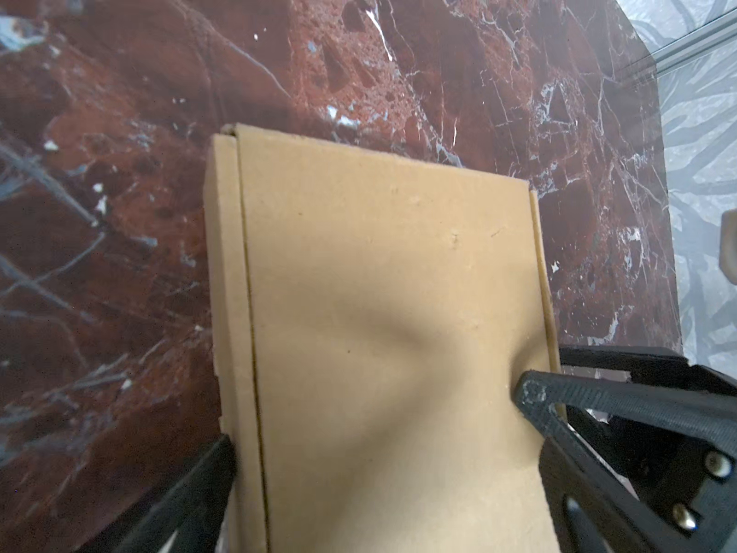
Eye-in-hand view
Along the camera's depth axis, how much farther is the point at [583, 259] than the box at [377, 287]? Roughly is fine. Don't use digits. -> nineteen centimetres
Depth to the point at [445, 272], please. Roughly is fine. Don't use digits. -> twelve centimetres
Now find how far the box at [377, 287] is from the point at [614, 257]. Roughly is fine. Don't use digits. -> thirty-seven centimetres
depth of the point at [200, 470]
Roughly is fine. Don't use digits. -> eight centimetres
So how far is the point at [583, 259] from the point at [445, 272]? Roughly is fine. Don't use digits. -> twenty-six centimetres
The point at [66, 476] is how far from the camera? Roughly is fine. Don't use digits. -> ten centimetres
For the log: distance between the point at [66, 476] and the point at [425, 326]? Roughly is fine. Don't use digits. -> twelve centimetres
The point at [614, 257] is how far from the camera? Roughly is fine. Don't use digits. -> thirty-four centimetres
